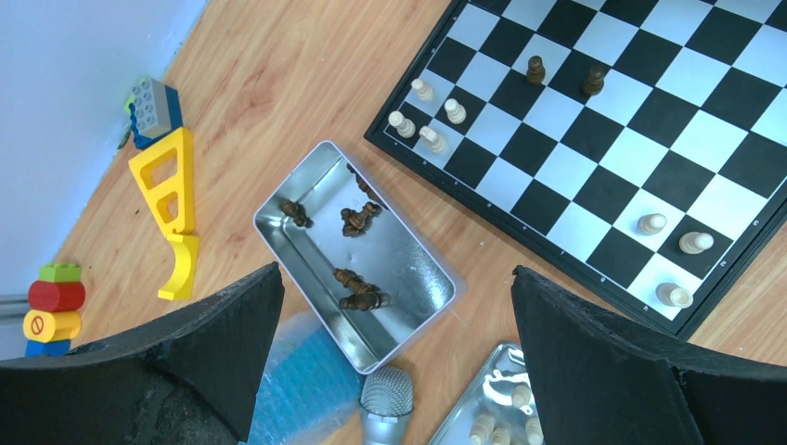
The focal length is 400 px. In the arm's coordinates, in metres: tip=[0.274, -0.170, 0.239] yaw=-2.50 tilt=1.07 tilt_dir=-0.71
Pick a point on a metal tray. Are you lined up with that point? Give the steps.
Metal tray: pixel (392, 259)
Where the gripper would land if it went straight down: (493, 279)
Gap right in the picture ≈ -0.096 m
Gap up in the picture ≈ 0.019 m
Picture right, in the arm's axes = (cos(yaw), sin(yaw)) = (cos(-2.50), sin(-2.50)) = (-0.801, -0.598)
Picture up, in the arm's axes = (-sin(yaw), cos(yaw)) = (0.598, -0.801)
Move = gap right · picture right + gap up · picture up = -0.096 · (-0.801, -0.598) + 0.019 · (0.598, -0.801) = (0.088, 0.042) m
Target = tip + move = (0.274, -0.170) + (0.088, 0.042) = (0.362, -0.128) m
Distance to move = √(0.088² + 0.042²) = 0.098 m
Lined up (within 0.02 m)? 0.098 ≥ 0.02, so no
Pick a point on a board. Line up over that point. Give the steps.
Board: pixel (564, 161)
Where the gripper would land if it went straight down: (493, 279)
Gap right in the picture ≈ 0.063 m
Gap up in the picture ≈ 0.095 m
Picture right, in the arm's axes = (cos(yaw), sin(yaw)) = (cos(-2.50), sin(-2.50)) = (-0.801, -0.598)
Picture up, in the arm's axes = (-sin(yaw), cos(yaw)) = (0.598, -0.801)
Move = gap right · picture right + gap up · picture up = 0.063 · (-0.801, -0.598) + 0.095 · (0.598, -0.801) = (0.006, -0.114) m
Target = tip + move = (0.274, -0.170) + (0.006, -0.114) = (0.280, -0.284) m
Distance to move = √(0.006² + (-0.114)²) = 0.114 m
Lined up before moving (within 0.02 m)? 0.114 ≥ 0.02, so no
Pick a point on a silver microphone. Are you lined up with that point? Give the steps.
Silver microphone: pixel (386, 396)
Where the gripper would land if it went straight down: (493, 279)
Gap right in the picture ≈ -0.086 m
Gap up in the picture ≈ -0.100 m
Picture right, in the arm's axes = (cos(yaw), sin(yaw)) = (cos(-2.50), sin(-2.50)) = (-0.801, -0.598)
Picture up, in the arm's axes = (-sin(yaw), cos(yaw)) = (0.598, -0.801)
Move = gap right · picture right + gap up · picture up = -0.086 · (-0.801, -0.598) + (-0.100) · (0.598, -0.801) = (0.009, 0.132) m
Target = tip + move = (0.274, -0.170) + (0.009, 0.132) = (0.283, -0.038) m
Distance to move = √(0.009² + 0.132²) = 0.132 m
Lined up (within 0.02 m)? 0.132 ≥ 0.02, so no
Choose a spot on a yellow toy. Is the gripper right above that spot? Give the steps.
Yellow toy: pixel (175, 291)
Where the gripper would land if it went straight down: (493, 279)
Gap right in the picture ≈ -0.355 m
Gap up in the picture ≈ -0.017 m
Picture right, in the arm's axes = (cos(yaw), sin(yaw)) = (cos(-2.50), sin(-2.50)) = (-0.801, -0.598)
Picture up, in the arm's axes = (-sin(yaw), cos(yaw)) = (0.598, -0.801)
Move = gap right · picture right + gap up · picture up = -0.355 · (-0.801, -0.598) + (-0.017) · (0.598, -0.801) = (0.274, 0.226) m
Target = tip + move = (0.274, -0.170) + (0.274, 0.226) = (0.548, 0.056) m
Distance to move = √(0.274² + 0.226²) = 0.355 m
Lined up (within 0.02 m)? 0.355 ≥ 0.02, so no
